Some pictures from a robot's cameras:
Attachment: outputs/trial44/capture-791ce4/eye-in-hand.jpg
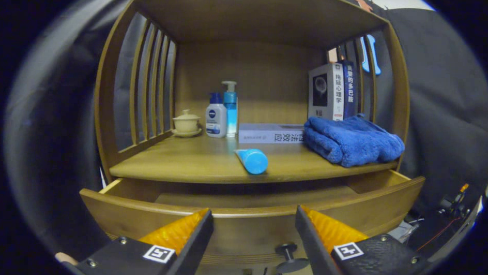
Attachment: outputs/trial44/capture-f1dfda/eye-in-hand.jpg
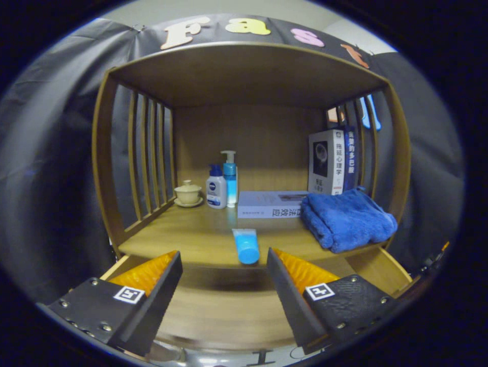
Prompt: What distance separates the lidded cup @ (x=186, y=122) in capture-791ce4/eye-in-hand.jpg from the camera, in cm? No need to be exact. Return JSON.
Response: {"result_cm": 45}

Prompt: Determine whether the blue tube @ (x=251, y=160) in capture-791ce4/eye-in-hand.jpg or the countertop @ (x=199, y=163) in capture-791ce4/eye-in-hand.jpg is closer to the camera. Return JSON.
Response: {"result": "blue tube"}

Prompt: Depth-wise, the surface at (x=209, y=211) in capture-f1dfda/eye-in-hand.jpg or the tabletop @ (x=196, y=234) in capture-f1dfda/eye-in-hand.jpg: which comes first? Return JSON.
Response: {"result": "tabletop @ (x=196, y=234) in capture-f1dfda/eye-in-hand.jpg"}

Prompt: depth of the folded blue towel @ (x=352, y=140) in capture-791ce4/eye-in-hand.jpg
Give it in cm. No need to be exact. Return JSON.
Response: {"result_cm": 23}

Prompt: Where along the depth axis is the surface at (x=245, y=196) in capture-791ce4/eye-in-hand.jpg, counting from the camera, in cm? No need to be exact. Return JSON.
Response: {"result_cm": 35}

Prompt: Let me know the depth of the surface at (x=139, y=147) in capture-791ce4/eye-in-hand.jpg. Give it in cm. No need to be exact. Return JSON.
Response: {"result_cm": 31}

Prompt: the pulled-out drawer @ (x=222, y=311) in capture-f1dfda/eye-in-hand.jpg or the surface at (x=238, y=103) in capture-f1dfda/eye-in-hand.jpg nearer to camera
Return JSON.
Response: {"result": "pulled-out drawer @ (x=222, y=311) in capture-f1dfda/eye-in-hand.jpg"}

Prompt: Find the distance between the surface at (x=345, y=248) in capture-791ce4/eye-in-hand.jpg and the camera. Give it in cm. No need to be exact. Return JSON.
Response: {"result_cm": 6}

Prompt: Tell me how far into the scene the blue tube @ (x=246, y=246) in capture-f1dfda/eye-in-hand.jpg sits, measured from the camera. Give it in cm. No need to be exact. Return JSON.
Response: {"result_cm": 21}

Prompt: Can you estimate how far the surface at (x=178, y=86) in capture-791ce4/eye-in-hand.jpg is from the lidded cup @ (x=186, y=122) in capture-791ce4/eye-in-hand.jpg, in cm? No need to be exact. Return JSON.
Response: {"result_cm": 18}

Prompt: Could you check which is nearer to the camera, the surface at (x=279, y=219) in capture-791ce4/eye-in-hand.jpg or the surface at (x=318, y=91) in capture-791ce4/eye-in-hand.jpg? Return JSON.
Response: {"result": "surface at (x=279, y=219) in capture-791ce4/eye-in-hand.jpg"}

